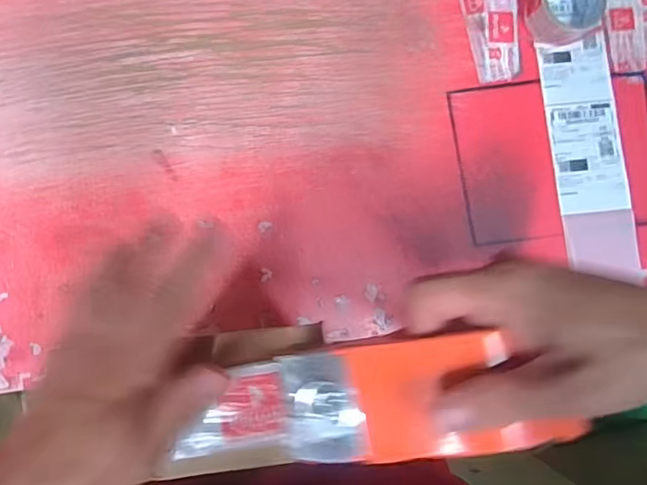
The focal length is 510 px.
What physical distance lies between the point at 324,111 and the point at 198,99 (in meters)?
0.167

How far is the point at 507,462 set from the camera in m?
1.193

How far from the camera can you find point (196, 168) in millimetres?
655

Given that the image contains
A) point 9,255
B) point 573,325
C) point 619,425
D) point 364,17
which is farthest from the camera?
point 619,425

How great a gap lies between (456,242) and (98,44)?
0.540 metres

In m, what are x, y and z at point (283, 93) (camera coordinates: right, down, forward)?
(-0.055, -0.198, 0.679)

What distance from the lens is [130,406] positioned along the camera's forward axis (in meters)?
0.261

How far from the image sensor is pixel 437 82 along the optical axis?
716mm

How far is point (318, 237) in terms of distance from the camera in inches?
26.60

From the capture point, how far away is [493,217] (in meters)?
0.716

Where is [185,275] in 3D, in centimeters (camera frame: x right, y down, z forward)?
(-17.8, 4.2, 64.4)

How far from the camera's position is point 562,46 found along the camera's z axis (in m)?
0.745

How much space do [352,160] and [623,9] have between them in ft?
1.478

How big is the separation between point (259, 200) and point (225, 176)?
0.054 m

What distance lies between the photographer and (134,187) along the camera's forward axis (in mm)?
642

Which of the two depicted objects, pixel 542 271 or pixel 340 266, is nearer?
pixel 542 271

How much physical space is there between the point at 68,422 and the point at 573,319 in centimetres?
24.9

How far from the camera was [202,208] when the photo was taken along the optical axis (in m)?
0.655

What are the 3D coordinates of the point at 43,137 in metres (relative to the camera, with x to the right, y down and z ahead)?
(-0.359, -0.134, 0.627)

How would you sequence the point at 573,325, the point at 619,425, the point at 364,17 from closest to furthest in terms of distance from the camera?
the point at 573,325 < the point at 364,17 < the point at 619,425

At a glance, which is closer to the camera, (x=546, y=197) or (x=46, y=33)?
(x=46, y=33)

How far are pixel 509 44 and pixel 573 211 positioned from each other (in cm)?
24.8
